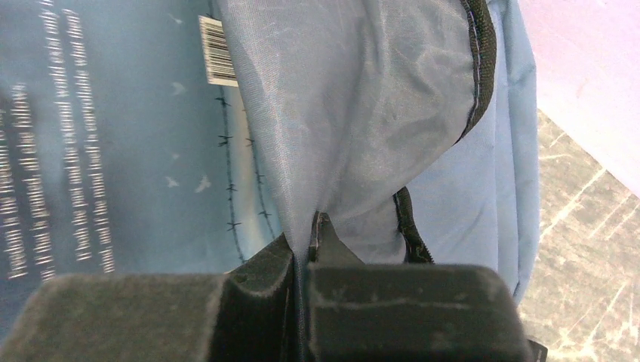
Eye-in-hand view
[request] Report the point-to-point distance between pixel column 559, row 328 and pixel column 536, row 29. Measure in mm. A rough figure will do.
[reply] 308 mm
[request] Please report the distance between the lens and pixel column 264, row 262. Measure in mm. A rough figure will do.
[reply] 89 mm
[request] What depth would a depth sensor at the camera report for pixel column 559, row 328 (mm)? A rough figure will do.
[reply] 342 mm
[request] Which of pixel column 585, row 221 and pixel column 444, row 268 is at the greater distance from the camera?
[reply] pixel column 585, row 221
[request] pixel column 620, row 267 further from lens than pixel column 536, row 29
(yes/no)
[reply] yes
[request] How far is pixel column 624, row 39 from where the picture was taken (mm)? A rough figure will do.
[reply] 280 mm
